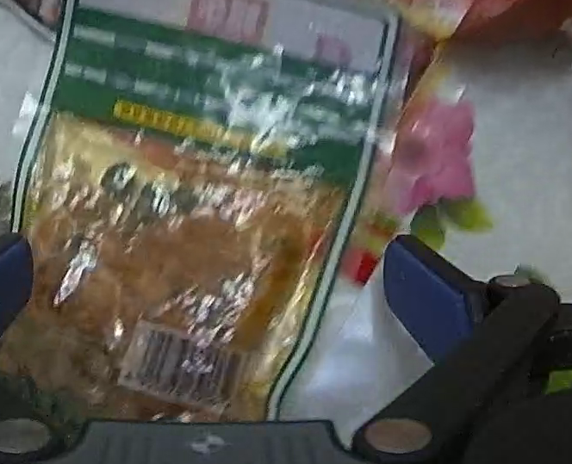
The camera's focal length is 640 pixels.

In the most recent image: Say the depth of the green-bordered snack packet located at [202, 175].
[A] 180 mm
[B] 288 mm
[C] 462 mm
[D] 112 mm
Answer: A
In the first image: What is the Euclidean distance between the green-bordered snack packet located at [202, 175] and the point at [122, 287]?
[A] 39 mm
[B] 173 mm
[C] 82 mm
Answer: A
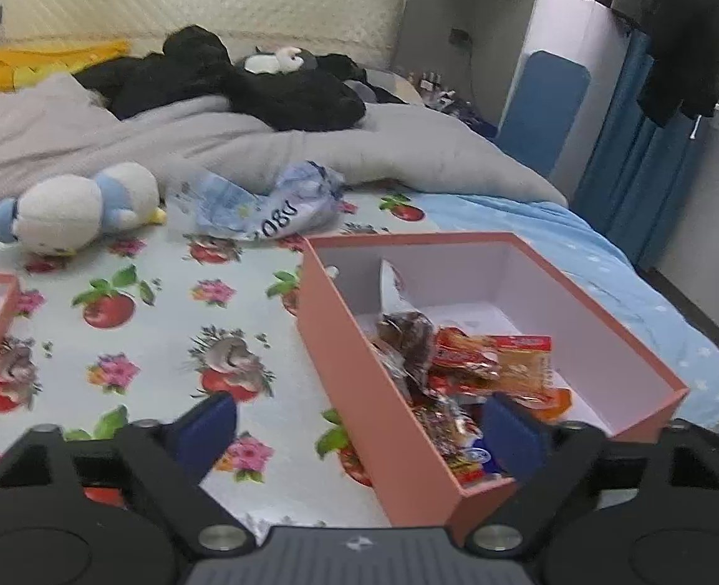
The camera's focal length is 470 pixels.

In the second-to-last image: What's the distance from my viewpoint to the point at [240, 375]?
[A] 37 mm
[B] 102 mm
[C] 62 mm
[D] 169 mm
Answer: D
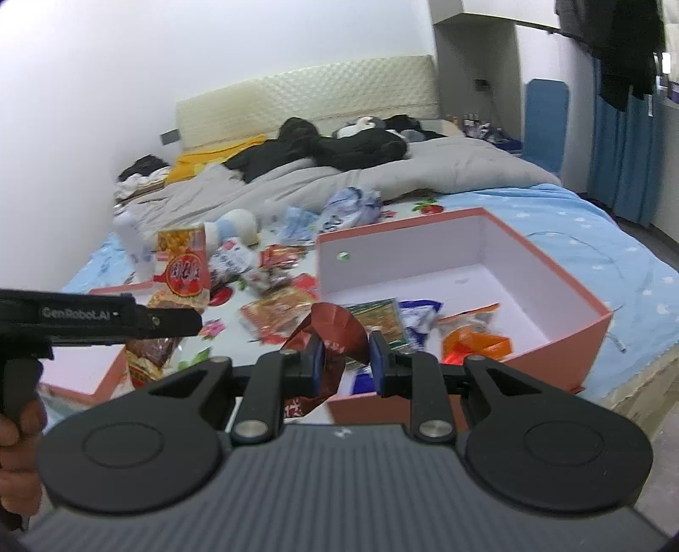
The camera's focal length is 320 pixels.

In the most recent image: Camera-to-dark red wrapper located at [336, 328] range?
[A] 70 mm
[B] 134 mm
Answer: B
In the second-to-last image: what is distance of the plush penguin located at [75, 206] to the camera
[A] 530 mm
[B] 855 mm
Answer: A
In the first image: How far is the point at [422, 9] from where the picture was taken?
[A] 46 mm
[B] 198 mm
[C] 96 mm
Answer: B
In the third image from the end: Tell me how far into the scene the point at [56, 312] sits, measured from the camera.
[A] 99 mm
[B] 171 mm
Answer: B
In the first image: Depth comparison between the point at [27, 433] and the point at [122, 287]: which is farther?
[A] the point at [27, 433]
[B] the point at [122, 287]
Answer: B
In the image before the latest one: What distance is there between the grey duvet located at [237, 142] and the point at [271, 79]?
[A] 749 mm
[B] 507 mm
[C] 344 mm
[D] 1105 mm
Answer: C
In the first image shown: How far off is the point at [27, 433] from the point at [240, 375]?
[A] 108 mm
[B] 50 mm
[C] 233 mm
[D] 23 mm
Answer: A
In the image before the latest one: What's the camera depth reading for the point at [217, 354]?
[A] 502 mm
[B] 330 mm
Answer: A
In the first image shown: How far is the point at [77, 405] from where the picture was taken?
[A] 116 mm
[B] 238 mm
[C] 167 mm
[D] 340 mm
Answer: C
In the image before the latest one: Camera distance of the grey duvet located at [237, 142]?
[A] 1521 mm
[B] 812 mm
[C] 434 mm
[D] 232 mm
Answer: B
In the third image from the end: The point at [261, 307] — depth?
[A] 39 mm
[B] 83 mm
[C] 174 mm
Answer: C
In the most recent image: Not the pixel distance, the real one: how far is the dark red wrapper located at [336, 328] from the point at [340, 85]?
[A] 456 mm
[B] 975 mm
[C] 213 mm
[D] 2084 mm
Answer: D
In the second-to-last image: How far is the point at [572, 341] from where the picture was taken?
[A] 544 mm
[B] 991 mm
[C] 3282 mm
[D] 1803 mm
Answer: A
